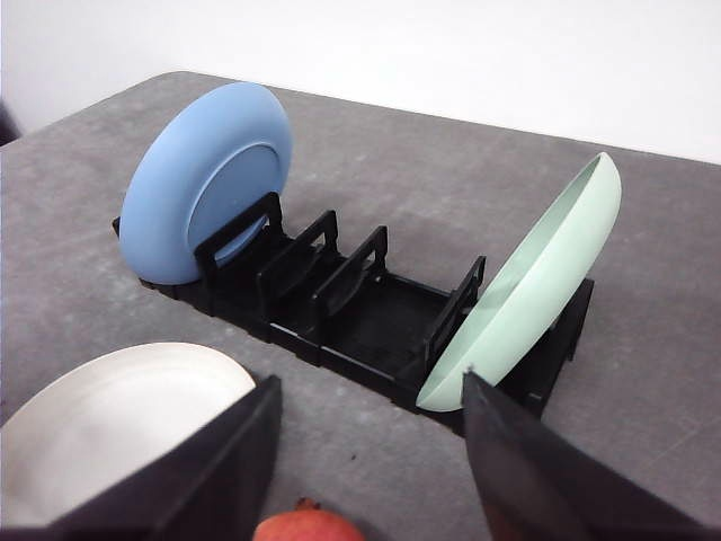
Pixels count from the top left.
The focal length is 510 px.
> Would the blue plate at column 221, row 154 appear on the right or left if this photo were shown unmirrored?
left
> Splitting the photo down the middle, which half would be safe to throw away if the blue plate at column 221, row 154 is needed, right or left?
right
